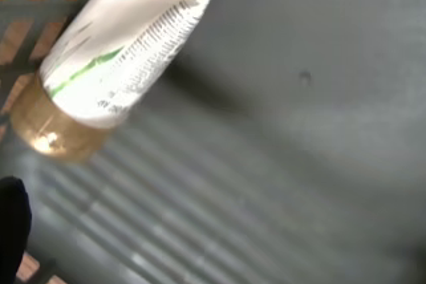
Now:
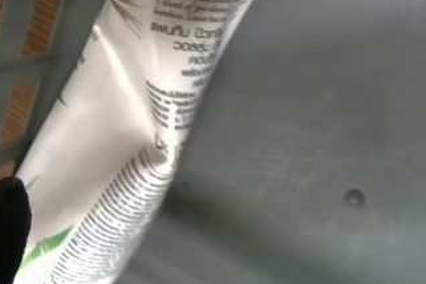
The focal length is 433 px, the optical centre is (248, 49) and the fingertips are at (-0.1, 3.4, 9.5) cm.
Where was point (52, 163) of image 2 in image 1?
[108, 9]
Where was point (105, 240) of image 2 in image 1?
[145, 59]
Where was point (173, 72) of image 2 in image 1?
out of view
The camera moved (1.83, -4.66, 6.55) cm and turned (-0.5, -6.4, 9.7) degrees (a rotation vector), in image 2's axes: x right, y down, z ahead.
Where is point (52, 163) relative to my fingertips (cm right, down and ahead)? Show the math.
Same point in image 1: (108, 9)
Lens distortion: small
Corrected for the turn = (108, 9) rotated by (0.5, 6.4, -9.7) degrees = (155, 26)
Shift in y = 26 − 163 = -137 px
Pixels from centre = 26 − 49 = -23 px
Depth = (focal length × move down − pixels from centre × move ahead) ÷ shift = (433 × (-4.66) − (-23) × 6.55) ÷ (-137) = (-2017.78 − (-150.65)) ÷ (-137) = -1867.13 ÷ (-137) = 13.6 cm
Right of the camera = (x − centre x) × depth ÷ focal length = (52 − 248) × 13.6 ÷ 433 = -6.2 cm
Down from the camera = (y − centre y) × depth ÷ focal length = (163 − 49) × 13.6 ÷ 433 = 3.6 cm
Offset = (right, down, depth) − fingertips = (-6.2, 3.6, 13.6) − (-0.1, 3.4, 9.5) = (-6.1, 0.2, 4.1) cm
If I closed now, would that point be between the fingertips? no
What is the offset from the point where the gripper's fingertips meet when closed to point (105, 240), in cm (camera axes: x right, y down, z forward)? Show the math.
Same point in image 1: (145, 59)
Lens distortion: small
Corrected for the turn = (145, 59) rotated by (0.5, 6.4, -9.7) degrees = (198, 68)
Shift in y = 68 − 240 = -172 px
Pixels from centre = 68 − 49 = 19 px
Depth = (focal length × move down − pixels from centre × move ahead) ÷ shift = (433 × (-4.66) − 19 × 6.55) ÷ (-172) = (-2017.78 − 124.45) ÷ (-172) = -2142.23 ÷ (-172) = 12.5 cm
Right of the camera = (x − centre x) × depth ÷ focal length = (105 − 248) × 12.5 ÷ 433 = -4.1 cm
Down from the camera = (y − centre y) × depth ÷ focal length = (240 − 49) × 12.5 ÷ 433 = 5.5 cm
Offset = (right, down, depth) − fingertips = (-4.1, 5.5, 12.5) − (-0.1, 3.4, 9.5) = (-4.0, 2.1, 3.0) cm
If I closed now, would that point be between the fingertips? no
